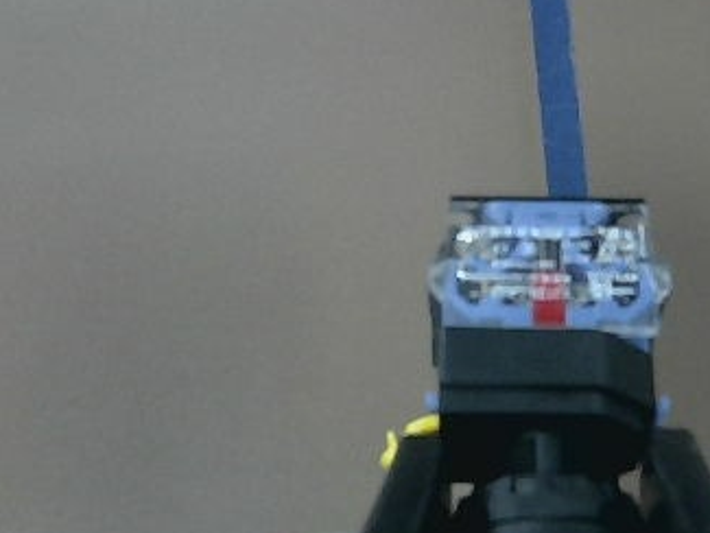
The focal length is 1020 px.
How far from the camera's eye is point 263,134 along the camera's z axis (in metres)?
0.259

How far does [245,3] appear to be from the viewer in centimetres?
26.9

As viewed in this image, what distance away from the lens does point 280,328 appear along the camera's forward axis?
24.6 cm

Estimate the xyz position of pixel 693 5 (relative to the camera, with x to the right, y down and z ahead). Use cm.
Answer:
(8.6, -6.7, 25.3)

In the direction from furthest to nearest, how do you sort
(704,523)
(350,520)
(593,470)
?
1. (350,520)
2. (593,470)
3. (704,523)

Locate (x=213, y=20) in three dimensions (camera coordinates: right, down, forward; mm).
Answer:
(-36, -64, 269)

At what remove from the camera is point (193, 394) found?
9.66 inches

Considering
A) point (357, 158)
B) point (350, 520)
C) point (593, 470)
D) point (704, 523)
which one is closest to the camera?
point (704, 523)

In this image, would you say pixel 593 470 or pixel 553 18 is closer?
pixel 593 470

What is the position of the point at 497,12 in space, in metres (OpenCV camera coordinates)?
(0.036, -0.066, 0.260)

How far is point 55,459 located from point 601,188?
0.143 metres

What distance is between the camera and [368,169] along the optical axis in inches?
9.98

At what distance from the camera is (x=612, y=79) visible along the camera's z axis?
9.88 inches

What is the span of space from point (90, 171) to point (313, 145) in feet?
0.183

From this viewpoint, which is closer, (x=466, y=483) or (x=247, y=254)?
(x=466, y=483)

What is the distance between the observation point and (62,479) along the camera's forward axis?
245 millimetres

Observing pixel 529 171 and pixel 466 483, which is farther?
pixel 529 171

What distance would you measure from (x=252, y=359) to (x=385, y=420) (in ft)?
0.114

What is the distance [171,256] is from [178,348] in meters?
0.023

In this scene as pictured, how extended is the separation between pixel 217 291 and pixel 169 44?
2.66 inches

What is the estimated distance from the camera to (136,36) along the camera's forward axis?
271 mm

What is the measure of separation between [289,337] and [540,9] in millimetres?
105

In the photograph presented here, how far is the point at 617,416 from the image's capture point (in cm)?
14.1
